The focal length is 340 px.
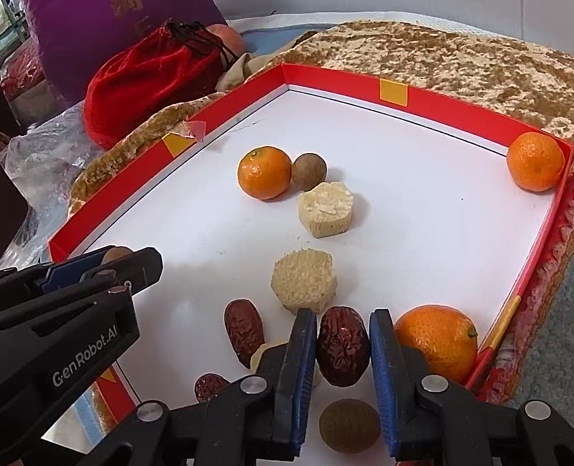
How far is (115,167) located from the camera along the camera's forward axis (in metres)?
0.272

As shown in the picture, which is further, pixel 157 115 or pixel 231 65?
pixel 231 65

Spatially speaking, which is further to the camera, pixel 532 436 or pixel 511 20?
pixel 511 20

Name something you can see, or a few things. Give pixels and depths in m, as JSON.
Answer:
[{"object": "red date", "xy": [342, 352], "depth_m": 0.107}, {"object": "tangerine", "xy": [436, 340], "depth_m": 0.104}]

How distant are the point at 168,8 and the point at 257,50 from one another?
0.148 m

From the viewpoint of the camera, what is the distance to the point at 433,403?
65 millimetres

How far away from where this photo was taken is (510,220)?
0.156 meters

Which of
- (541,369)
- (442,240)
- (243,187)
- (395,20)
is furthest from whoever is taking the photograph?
(395,20)

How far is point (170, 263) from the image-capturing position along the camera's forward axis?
0.677ft

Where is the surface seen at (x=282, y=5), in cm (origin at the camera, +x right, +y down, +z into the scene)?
(-2.2, -39.3, 50.4)

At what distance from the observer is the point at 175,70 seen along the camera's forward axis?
301 mm

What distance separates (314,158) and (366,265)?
0.071 m

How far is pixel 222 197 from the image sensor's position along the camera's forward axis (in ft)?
0.763

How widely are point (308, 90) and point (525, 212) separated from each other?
0.216 metres

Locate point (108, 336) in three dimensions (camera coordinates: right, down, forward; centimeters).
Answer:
(-5.5, 3.1, 9.1)

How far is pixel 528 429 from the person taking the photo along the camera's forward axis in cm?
5.0

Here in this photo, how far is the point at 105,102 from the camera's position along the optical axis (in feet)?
0.984

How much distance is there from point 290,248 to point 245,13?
1.986 feet
